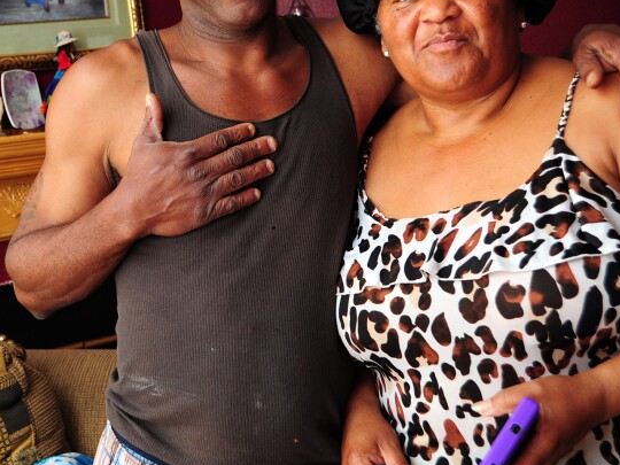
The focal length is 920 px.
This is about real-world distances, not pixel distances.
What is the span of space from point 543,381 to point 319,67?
0.69 metres

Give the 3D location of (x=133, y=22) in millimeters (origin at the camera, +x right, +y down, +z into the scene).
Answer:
(-824, -982, 4225)

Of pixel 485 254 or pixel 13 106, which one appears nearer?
pixel 485 254

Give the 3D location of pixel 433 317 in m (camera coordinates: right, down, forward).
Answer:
(0.17, 0.12, 1.28)

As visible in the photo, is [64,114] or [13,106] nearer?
[64,114]

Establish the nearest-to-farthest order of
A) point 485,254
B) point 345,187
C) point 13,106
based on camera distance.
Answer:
point 485,254 → point 345,187 → point 13,106

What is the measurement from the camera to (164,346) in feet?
4.72

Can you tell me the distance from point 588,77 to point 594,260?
0.28 m

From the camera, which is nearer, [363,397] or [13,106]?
[363,397]

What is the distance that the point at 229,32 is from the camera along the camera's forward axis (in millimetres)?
1498

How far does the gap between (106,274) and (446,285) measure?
54 cm

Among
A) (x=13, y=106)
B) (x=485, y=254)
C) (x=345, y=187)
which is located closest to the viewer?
(x=485, y=254)

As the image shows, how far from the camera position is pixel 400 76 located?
1620 millimetres

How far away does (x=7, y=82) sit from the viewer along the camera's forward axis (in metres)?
3.85

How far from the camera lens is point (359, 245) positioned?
1.44 meters

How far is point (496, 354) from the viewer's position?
4.07 ft

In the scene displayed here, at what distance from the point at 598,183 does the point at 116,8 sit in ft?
11.0

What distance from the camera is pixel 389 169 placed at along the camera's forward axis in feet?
4.92

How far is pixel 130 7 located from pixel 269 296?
312cm

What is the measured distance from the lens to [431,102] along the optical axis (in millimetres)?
1454

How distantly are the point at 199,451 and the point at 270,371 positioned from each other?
168 mm

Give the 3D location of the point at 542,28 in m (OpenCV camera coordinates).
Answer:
(1.01, -0.89, 3.97)

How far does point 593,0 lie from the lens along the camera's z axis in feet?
12.8
